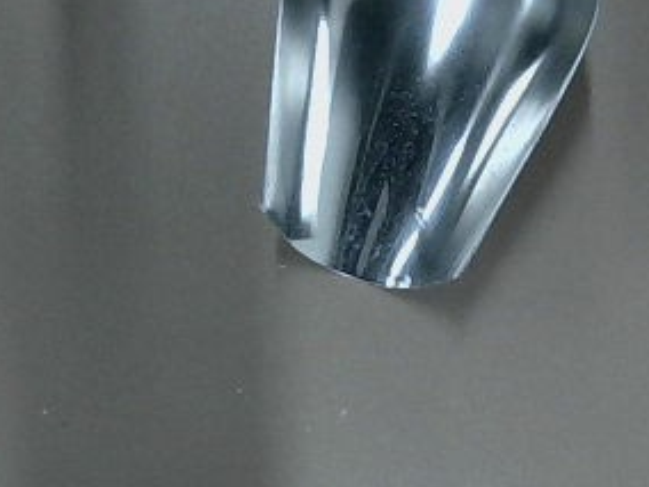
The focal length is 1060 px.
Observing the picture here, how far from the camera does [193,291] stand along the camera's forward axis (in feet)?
1.203

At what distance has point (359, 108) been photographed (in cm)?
34.2

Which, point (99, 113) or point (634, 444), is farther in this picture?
point (99, 113)

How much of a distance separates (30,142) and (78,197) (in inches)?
0.97

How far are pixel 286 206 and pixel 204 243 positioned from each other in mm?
35

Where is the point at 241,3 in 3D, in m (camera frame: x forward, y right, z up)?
(0.368, -0.028, 0.081)

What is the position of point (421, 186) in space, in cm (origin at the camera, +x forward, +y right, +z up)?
(34.2, 3.1, 1.9)

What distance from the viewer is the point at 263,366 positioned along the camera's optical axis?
1.191 ft

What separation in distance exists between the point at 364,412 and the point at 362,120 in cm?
9.9

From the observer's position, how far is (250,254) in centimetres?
36.5

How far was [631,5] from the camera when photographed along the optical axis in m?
0.352

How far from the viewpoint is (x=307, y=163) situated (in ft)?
1.139

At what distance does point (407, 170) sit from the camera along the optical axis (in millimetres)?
342

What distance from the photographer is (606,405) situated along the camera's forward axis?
349 mm

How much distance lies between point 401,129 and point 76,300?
0.412ft

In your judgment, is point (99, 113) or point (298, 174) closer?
point (298, 174)

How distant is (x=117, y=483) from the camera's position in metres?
0.367

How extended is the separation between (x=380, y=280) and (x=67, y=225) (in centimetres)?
10.9

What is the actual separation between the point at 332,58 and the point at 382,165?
3.8 centimetres

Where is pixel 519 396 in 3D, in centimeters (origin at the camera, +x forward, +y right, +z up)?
(35.3, 6.6, -5.2)
